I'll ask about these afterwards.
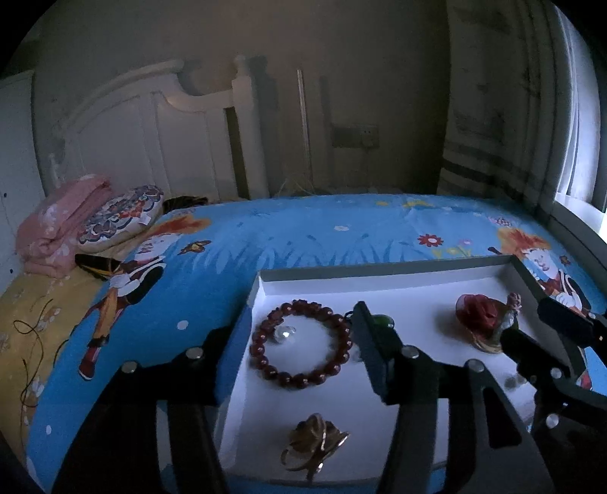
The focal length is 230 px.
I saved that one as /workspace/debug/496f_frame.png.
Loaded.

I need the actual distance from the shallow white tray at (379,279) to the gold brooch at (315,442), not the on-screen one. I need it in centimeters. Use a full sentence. The gold brooch at (315,442) lies at a distance from the shallow white tray at (379,279) of about 15.5 centimeters.
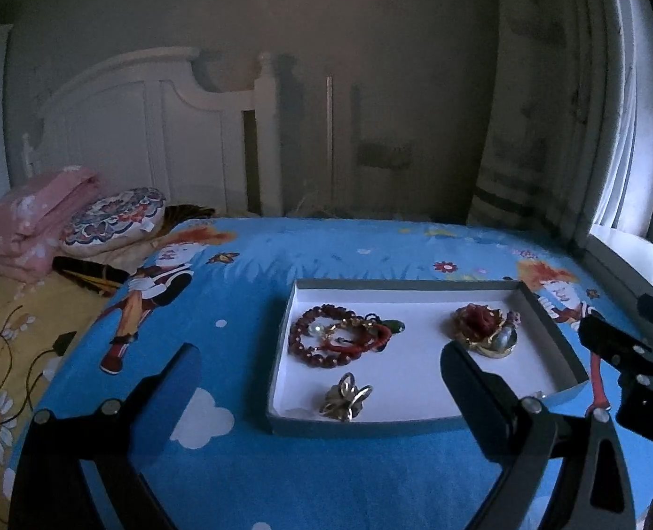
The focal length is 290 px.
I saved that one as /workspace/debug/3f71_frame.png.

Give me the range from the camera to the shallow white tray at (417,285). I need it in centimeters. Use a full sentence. From the lens, the shallow white tray at (417,285) is about 32.4 centimeters away.
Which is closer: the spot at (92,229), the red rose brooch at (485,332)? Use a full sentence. Between the spot at (92,229) and the red rose brooch at (485,332), the one closer to the camera is the red rose brooch at (485,332).
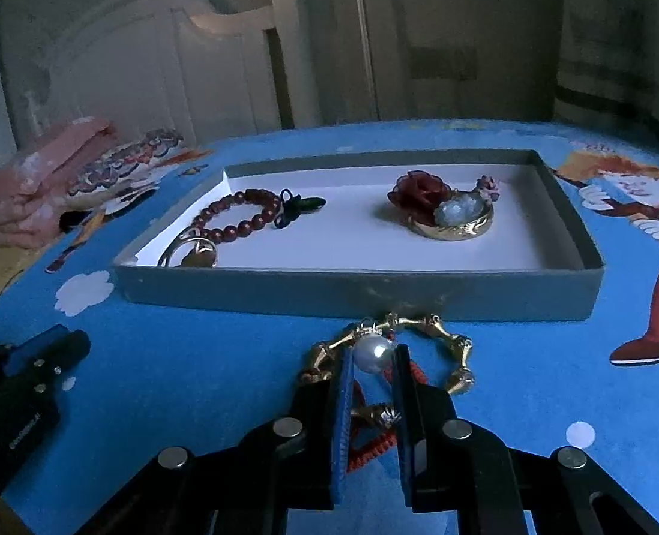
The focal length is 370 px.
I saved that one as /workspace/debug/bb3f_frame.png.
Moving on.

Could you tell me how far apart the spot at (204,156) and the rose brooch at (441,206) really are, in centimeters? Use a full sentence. Going straight from the spot at (204,156) to the rose brooch at (441,206) covers 42.1 centimeters.
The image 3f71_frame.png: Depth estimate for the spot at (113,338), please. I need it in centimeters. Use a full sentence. The spot at (113,338) is at a depth of 26.5 centimeters.
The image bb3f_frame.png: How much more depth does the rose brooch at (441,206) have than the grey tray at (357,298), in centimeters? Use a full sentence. Along the optical axis, the rose brooch at (441,206) is offset behind the grey tray at (357,298) by 4.9 centimeters.
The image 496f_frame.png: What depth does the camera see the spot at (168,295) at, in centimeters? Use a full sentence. The depth of the spot at (168,295) is 24.0 centimeters.
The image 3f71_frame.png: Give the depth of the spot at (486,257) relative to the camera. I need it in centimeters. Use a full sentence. The camera's distance to the spot at (486,257) comes out to 44.2 centimeters.
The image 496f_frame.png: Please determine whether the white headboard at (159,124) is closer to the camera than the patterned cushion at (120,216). No.
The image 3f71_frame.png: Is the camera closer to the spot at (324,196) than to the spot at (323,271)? No.
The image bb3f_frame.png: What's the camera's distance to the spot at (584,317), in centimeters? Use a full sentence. The spot at (584,317) has a depth from the camera of 15.3 centimeters.
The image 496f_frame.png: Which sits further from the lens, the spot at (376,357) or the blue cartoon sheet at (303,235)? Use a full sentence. Measured from the camera, the farther of the blue cartoon sheet at (303,235) and the spot at (376,357) is the blue cartoon sheet at (303,235).
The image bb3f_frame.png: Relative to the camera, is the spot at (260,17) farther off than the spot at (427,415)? Yes.
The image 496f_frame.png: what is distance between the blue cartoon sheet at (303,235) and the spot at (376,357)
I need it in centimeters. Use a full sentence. Measured in 3D, the distance from the blue cartoon sheet at (303,235) to the spot at (376,357) is 25.0 centimeters.
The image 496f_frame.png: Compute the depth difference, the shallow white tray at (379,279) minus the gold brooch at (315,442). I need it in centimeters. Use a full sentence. Compared with the gold brooch at (315,442), the shallow white tray at (379,279) is farther from the lens by 11.7 centimeters.
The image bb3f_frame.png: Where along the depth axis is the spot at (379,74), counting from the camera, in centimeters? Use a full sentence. The depth at the spot at (379,74) is 90.3 centimeters.
